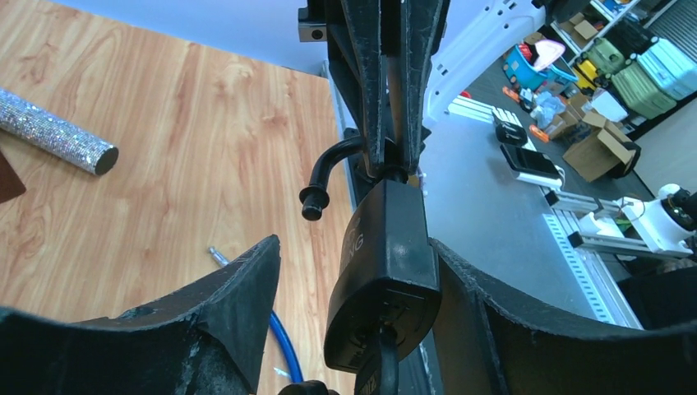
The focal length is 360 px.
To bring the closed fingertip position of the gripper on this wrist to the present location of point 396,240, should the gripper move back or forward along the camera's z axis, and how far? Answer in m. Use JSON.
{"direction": "back", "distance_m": 0.042}

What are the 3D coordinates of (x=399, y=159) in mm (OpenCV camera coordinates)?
(19, -17, 147)

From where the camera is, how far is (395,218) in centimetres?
11.5

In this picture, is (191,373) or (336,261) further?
(336,261)

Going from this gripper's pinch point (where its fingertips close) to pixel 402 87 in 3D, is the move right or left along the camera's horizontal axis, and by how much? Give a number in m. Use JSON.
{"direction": "right", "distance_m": 0.020}

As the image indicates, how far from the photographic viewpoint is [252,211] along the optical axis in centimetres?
47.1

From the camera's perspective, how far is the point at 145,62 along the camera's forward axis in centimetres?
54.3

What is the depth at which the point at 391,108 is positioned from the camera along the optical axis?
148 mm

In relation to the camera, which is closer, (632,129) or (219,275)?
(219,275)

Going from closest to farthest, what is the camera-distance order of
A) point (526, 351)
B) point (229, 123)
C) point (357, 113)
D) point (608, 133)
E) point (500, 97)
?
point (526, 351)
point (357, 113)
point (229, 123)
point (608, 133)
point (500, 97)

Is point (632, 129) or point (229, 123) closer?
point (229, 123)

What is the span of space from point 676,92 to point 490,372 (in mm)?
4279

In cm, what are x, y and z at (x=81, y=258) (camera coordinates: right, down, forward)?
(-27.5, 5.8, 35.4)

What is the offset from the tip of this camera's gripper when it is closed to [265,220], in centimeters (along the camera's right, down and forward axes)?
(-11.6, 0.9, 32.0)

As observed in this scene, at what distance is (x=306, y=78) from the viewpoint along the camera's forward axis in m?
0.695

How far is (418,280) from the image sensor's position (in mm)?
99

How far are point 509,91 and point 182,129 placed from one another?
11.587 feet

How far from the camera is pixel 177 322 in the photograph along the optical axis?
6.1 centimetres

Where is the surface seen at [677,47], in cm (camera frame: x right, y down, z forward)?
(289.4, -137.6, 315.7)

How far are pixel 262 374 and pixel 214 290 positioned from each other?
0.322m

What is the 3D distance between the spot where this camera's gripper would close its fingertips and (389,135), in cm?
4.8

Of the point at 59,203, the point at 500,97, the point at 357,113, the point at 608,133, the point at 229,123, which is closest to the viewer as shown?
the point at 357,113

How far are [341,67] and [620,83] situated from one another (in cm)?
422.4

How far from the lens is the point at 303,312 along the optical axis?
420mm

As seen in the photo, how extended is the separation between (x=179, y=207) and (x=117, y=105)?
0.597 ft

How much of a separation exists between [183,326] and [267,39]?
2.451 ft

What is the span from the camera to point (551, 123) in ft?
10.390
